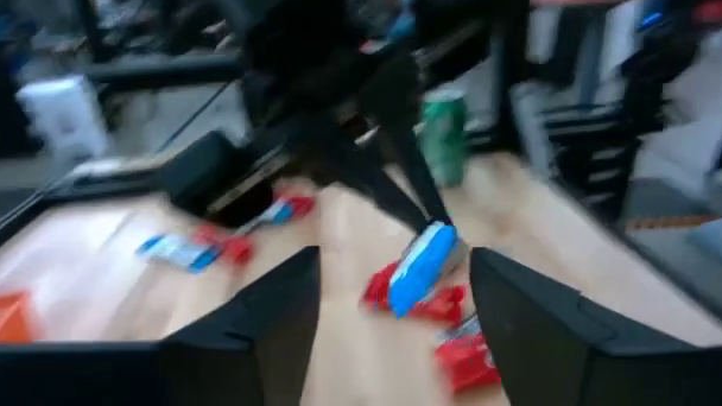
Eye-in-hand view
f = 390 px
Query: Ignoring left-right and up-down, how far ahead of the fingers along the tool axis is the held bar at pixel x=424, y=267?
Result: Estimated 4.0cm.
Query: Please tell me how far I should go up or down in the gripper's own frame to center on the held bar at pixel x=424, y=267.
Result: Move the gripper 2.5cm down.
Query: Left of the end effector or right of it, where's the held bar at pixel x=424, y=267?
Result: Confirmed: right.
